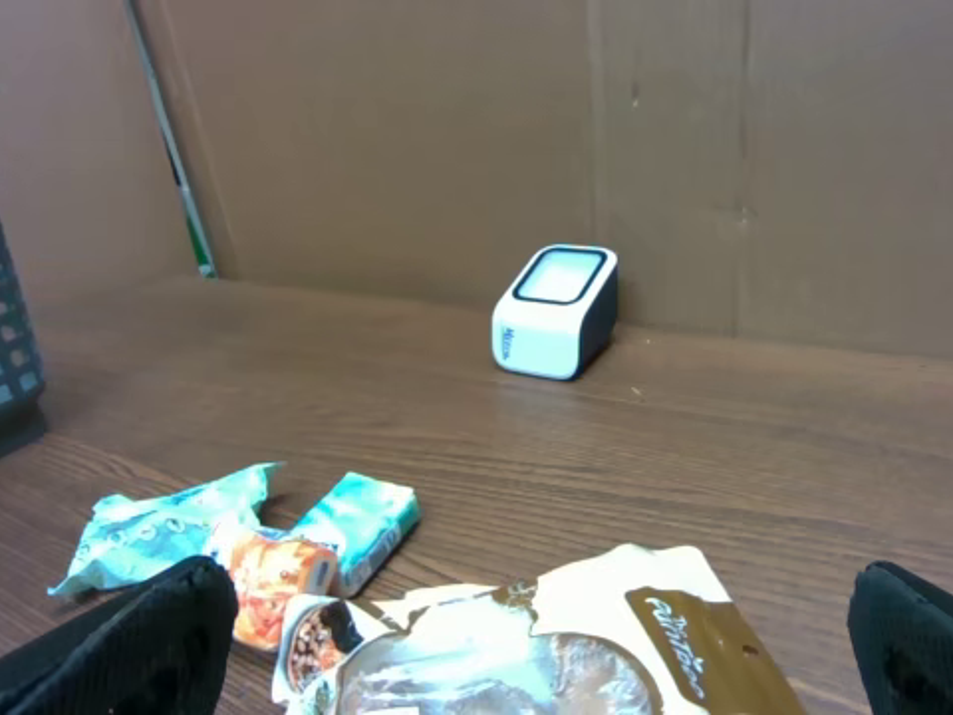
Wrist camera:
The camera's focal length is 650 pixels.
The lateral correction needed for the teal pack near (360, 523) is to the left.
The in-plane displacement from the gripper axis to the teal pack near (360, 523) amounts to 109 millimeters to the left and 172 millimeters down.
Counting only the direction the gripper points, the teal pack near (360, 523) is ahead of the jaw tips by 225 millimeters.
